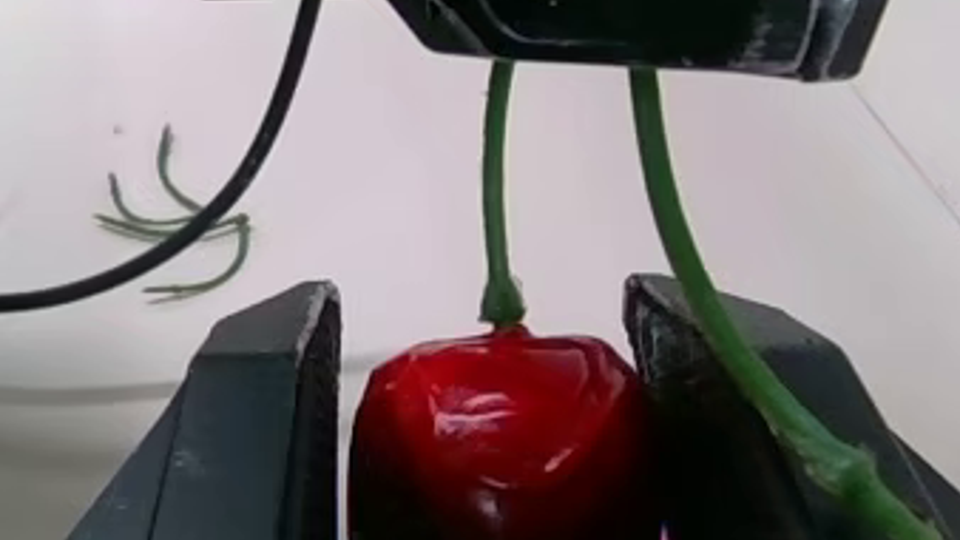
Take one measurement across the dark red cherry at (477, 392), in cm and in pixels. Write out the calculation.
Physical size: about 2.1 cm
Edges: (364, 392), (640, 392)
Apparent size = 640 - 364 = 276 px
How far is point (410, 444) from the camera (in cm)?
7.9
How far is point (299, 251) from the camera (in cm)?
36.3
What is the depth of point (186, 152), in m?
0.40
